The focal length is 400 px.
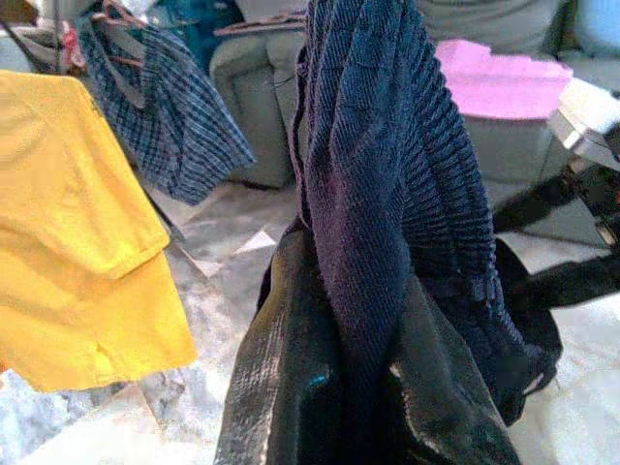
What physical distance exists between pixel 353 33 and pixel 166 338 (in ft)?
2.40

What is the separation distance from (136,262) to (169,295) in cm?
9.4

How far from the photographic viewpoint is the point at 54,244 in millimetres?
578

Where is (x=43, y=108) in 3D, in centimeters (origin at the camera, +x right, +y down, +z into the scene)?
(-36.9, -17.0, 52.9)

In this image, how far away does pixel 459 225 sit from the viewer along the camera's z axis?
4.65 inches

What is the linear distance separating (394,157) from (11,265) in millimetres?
702

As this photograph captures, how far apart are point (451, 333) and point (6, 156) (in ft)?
2.13

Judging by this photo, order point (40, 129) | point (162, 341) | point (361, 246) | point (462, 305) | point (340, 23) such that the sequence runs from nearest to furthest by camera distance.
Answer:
point (361, 246)
point (340, 23)
point (462, 305)
point (40, 129)
point (162, 341)

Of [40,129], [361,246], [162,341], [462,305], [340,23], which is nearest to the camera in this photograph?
[361,246]

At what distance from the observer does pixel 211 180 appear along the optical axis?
0.85 meters

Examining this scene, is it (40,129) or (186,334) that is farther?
(186,334)

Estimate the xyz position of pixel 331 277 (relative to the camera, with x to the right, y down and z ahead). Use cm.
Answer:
(0.3, 0.7, 6.3)

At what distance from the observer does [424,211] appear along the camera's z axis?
11.5 cm

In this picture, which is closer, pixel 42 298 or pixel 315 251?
pixel 315 251

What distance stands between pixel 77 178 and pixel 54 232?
0.09 metres

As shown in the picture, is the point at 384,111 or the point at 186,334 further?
the point at 186,334

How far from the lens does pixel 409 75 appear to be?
0.09m

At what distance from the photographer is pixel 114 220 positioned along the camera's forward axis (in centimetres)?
59.5

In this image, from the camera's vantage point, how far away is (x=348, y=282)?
0.06m

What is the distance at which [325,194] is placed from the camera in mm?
70

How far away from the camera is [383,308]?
0.06 metres

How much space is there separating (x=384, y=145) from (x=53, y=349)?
76.9 cm

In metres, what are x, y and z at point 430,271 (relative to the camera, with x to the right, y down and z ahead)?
(0.038, 0.012, 0.125)
